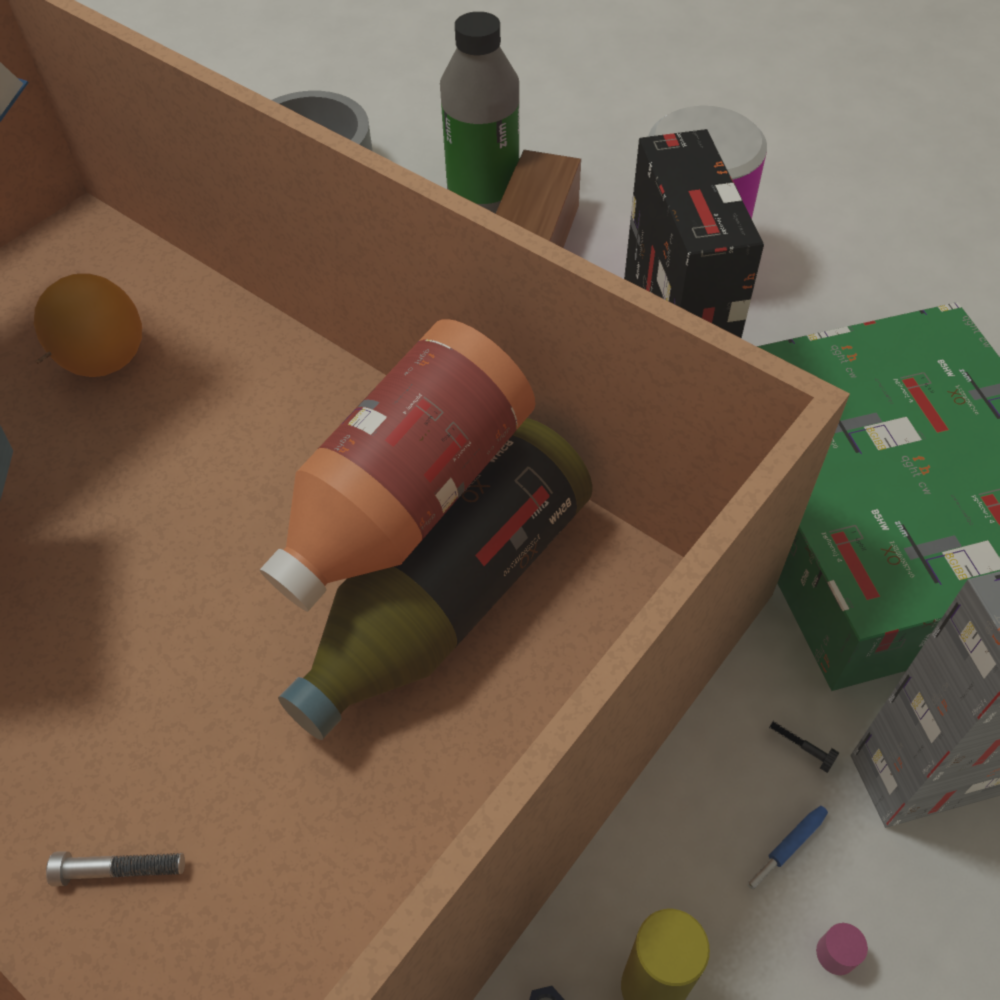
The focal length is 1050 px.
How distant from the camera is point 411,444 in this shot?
1.593 feet

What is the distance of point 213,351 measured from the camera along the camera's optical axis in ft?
2.292

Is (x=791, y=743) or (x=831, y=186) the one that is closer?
(x=791, y=743)

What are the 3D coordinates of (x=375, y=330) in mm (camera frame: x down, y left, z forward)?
(-106, 78, 653)

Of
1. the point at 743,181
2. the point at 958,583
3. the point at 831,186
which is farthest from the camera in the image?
the point at 831,186

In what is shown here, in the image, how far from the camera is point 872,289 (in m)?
0.726

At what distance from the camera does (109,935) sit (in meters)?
0.484

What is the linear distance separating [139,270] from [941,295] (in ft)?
1.846

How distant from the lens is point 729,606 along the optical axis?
481mm

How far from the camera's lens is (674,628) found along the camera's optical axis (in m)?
0.400

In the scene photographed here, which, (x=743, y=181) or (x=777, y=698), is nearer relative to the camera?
(x=777, y=698)

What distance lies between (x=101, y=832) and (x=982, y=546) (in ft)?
1.521

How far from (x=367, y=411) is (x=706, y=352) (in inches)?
6.30

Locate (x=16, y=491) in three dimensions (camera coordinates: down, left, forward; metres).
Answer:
(-0.005, 0.293, 0.634)

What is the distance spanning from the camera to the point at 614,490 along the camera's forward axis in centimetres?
59.8

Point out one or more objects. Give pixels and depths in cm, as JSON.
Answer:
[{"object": "box", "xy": [896, 488], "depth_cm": 55.7}]

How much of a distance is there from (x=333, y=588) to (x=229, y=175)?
264mm

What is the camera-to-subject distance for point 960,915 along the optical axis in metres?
0.485
